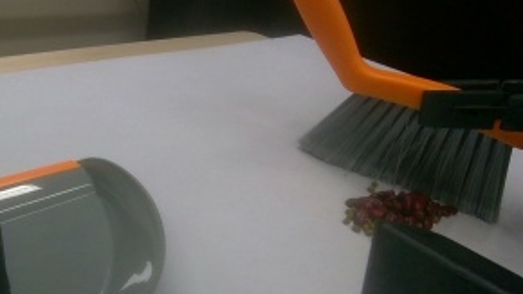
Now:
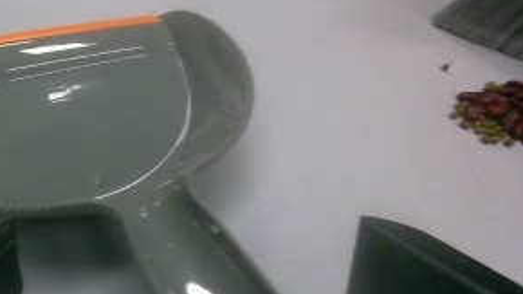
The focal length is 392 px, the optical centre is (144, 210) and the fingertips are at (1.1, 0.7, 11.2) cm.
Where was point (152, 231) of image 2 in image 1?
out of view
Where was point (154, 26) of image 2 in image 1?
[74, 171]
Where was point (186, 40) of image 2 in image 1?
[104, 181]
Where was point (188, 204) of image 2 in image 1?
out of view
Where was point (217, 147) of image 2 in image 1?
out of view
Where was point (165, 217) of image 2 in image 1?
out of view
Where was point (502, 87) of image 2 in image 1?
[379, 192]
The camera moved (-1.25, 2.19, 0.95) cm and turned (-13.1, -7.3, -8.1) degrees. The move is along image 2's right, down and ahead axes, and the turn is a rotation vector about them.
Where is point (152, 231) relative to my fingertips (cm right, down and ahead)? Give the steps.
In image 1: out of view, so can't triangulate
Estimated depth ≈ 11.8 cm
Right of the camera = (x - centre x) * depth / focal length = (152 - 144) * 11.8 / 392 = 0.2 cm
Down from the camera = (y - centre y) * depth / focal length = (231 - 210) * 11.8 / 392 = 0.6 cm
Offset = (right, down, depth) - fingertips = (0.2, 0.6, 11.8) - (1.1, 0.7, 11.2) = (-0.9, -0.1, 0.6) cm
Between the fingers? maybe
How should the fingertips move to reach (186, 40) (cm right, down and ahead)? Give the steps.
In image 1: (104, 181)
Lens distortion: small
Without the rotation = (104, 181) rotated by (13.1, 7.3, 8.1) degrees = (165, 86)
Shift in y = 86 - 40 = 46 px
Pixels from centre = 86 - 210 = -124 px
Depth = (focal length * move down - pixels from centre * move ahead) / shift = (392 * 2.19 - (-124) * 0.95) / 46 = (858.48 - (-117.8)) / 46 = 976.28 / 46 = 21.2 cm
Right of the camera = (x - centre x) * depth / focal length = (186 - 144) * 21.2 / 392 = 2.3 cm
Down from the camera = (y - centre y) * depth / focal length = (40 - 210) * 21.2 / 392 = -9.2 cm
Offset = (right, down, depth) - fingertips = (2.3, -9.2, 21.2) - (1.1, 0.7, 11.2) = (1.2, -9.9, 10.0) cm
Between the fingers? no
